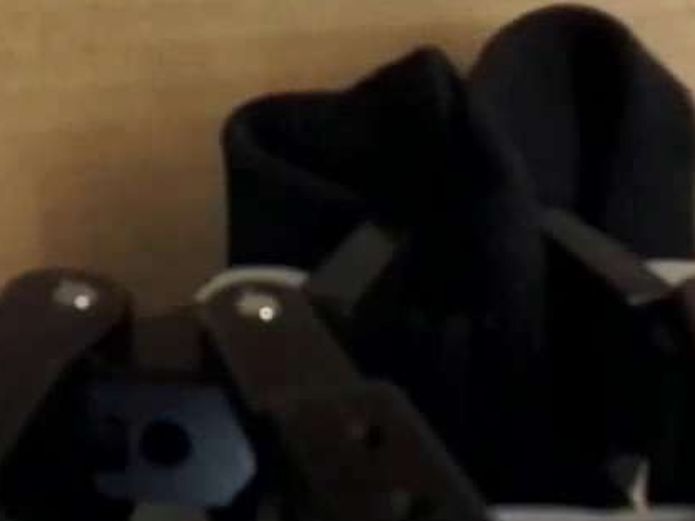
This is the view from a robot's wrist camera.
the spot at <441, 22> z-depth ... 0.195 m
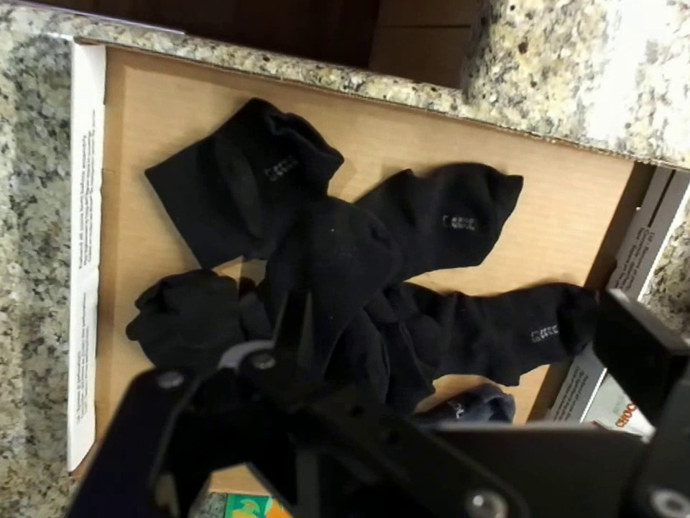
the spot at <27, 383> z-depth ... 0.418 m
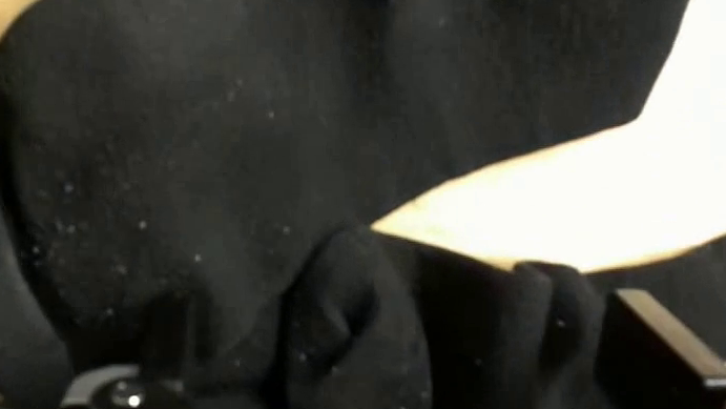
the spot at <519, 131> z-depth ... 0.184 m
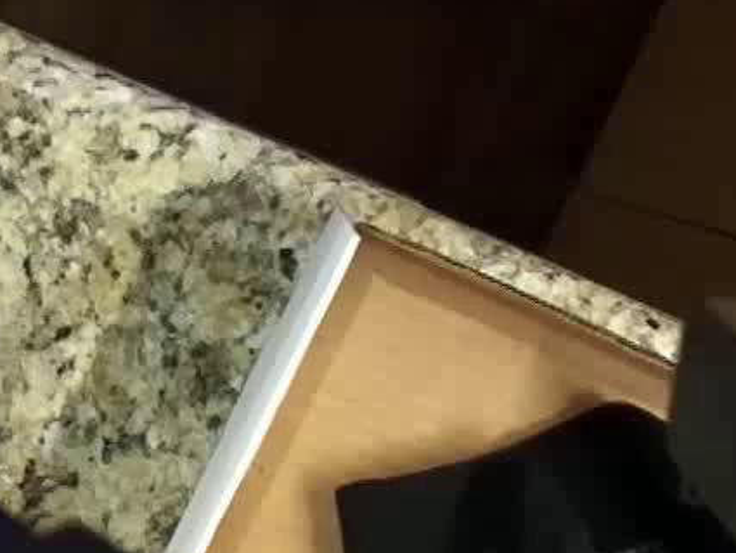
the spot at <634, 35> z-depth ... 1.246 m
